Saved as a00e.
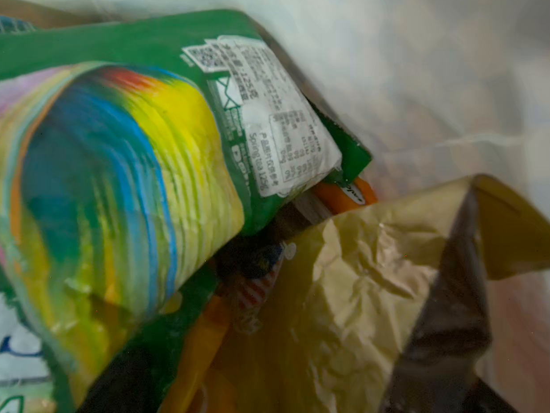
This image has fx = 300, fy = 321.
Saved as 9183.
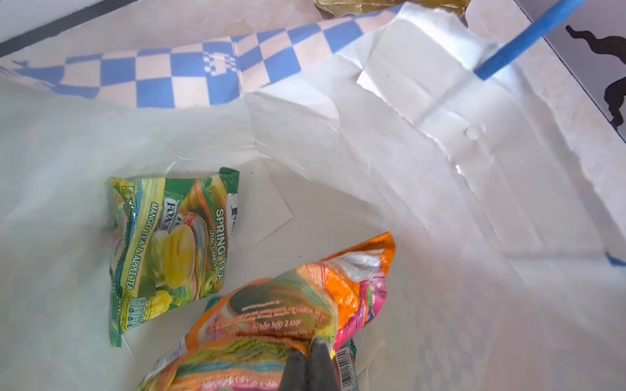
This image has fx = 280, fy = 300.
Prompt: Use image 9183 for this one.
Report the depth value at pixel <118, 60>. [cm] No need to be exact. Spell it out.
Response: Ten centimetres.

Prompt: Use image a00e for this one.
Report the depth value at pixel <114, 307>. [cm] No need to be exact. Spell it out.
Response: Seven centimetres.

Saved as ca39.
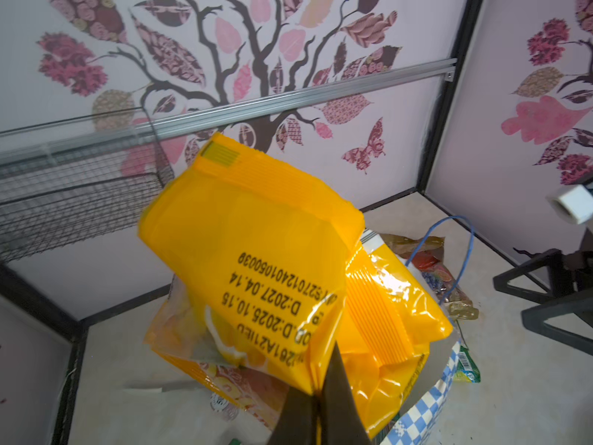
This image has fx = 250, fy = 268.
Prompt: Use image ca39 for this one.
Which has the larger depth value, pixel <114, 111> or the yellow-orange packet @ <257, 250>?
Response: Pixel <114, 111>.

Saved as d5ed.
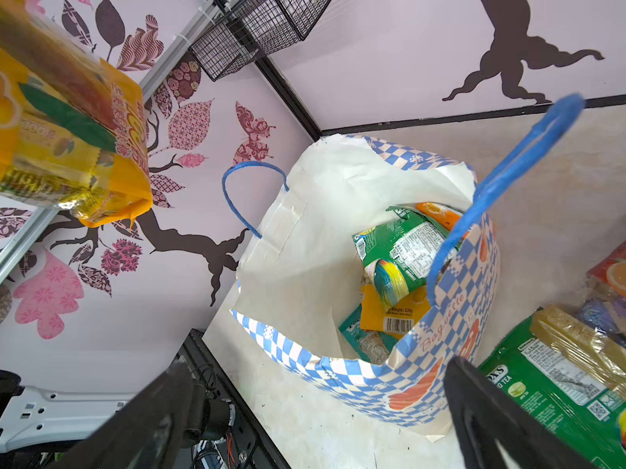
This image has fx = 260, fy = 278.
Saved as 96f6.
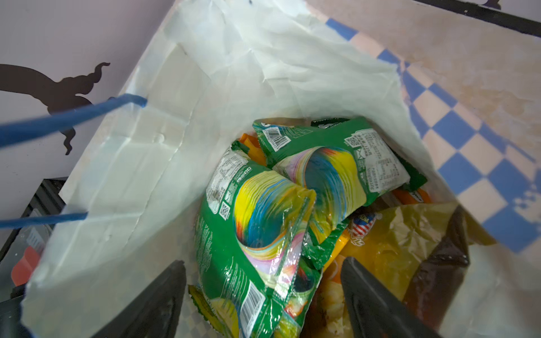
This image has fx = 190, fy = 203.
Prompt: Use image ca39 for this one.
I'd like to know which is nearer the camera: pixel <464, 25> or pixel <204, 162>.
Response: Pixel <204, 162>.

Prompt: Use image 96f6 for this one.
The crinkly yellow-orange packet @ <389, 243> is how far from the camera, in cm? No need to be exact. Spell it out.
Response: Fifteen centimetres.

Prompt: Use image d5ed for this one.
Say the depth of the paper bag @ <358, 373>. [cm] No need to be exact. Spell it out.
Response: Nineteen centimetres.

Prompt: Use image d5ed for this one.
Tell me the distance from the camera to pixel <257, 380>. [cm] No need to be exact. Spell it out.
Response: Fifty-seven centimetres.

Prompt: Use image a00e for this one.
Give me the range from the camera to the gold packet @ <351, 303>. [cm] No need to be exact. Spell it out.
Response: Seven centimetres.

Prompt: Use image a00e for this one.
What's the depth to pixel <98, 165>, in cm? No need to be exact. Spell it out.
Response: Seven centimetres.

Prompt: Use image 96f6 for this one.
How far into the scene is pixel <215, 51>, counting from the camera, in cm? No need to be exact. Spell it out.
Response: Thirteen centimetres.

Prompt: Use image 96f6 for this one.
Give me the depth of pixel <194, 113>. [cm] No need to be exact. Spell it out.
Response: Fifteen centimetres.

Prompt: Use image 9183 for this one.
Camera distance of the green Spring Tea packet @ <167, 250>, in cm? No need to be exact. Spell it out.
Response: Twenty-three centimetres.

